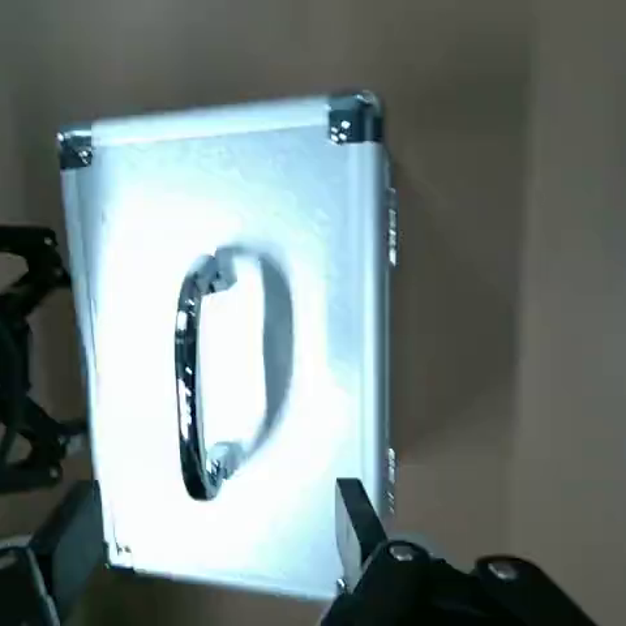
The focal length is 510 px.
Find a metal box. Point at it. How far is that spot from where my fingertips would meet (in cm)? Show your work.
Where the fingertips would meet: pixel (221, 492), depth ≈ 15.6 cm
Metal box: pixel (228, 227), depth ≈ 22.9 cm
Ahead = object depth − fingertip depth = 22.9 − 15.6 = 7.3 cm
Right of the fingertips ≈ -0.1 cm
Down from the fingertips ≈ -9.4 cm
Distance = √(ahead² + right² + down²) = √(7.3² + (-0.1)² + (-9.4)²) = 11.9 cm
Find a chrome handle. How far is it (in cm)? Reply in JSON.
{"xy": [205, 468], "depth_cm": 21.4}
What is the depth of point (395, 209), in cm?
34.0
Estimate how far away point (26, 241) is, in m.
0.305
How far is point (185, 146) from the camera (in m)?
0.227
